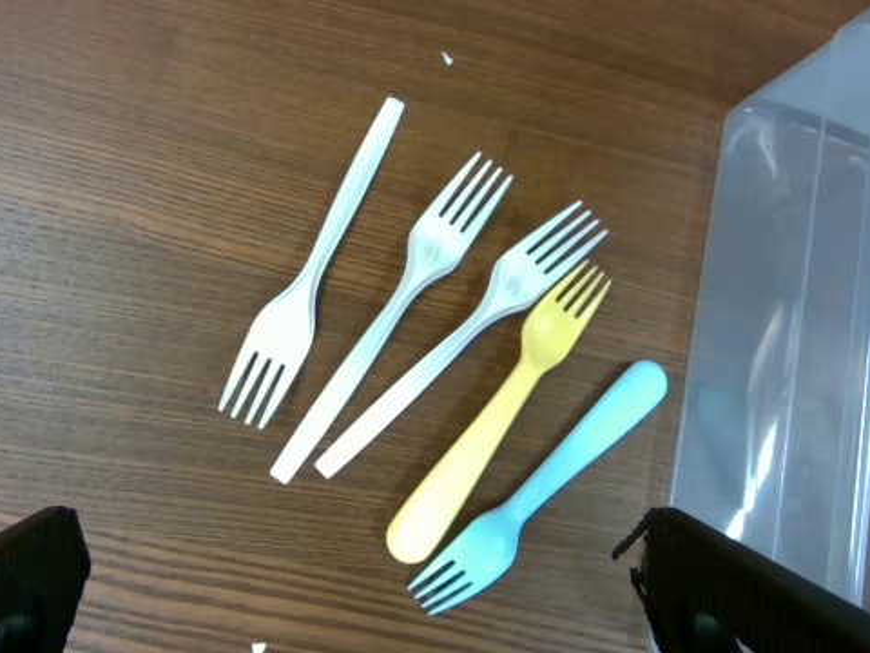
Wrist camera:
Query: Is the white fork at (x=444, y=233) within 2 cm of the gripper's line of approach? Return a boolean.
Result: false
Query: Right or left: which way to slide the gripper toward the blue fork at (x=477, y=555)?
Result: right
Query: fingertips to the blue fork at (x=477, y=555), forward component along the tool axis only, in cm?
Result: 11.0 cm
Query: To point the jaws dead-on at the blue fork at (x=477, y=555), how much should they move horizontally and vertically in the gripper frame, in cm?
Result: right: 4.8 cm; down: 12.4 cm
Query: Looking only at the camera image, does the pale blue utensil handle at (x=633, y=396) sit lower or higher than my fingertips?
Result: higher
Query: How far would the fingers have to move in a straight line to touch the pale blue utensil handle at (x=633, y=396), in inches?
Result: 8.7 in
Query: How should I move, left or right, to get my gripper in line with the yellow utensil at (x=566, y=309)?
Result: right
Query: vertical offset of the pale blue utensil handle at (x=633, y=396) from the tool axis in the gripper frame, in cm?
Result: down: 7.8 cm
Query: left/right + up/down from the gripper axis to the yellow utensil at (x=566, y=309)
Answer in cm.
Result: right: 9.6 cm; down: 4.4 cm
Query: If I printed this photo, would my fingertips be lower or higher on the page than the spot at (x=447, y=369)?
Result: lower
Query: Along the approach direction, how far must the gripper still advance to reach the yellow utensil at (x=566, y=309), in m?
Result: 0.186 m
